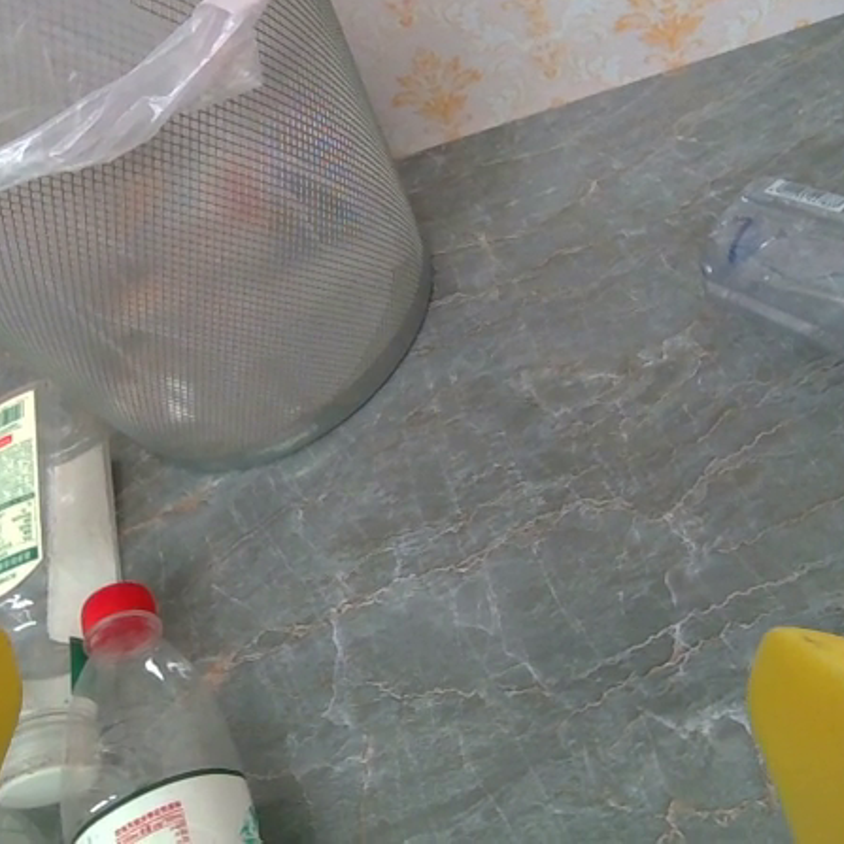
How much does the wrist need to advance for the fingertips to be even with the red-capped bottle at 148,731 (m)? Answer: Something like 0.118 metres.
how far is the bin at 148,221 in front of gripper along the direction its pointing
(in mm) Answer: Roughly 203 millimetres.
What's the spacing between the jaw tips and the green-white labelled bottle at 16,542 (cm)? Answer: About 29.6 centimetres from the green-white labelled bottle at 16,542.
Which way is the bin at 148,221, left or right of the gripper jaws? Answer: The bin at 148,221? left.
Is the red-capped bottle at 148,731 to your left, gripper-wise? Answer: Yes
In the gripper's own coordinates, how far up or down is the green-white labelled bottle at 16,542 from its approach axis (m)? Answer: The up/down move of the end effector in its own frame that lines it up with the green-white labelled bottle at 16,542 is 0.139 metres down.
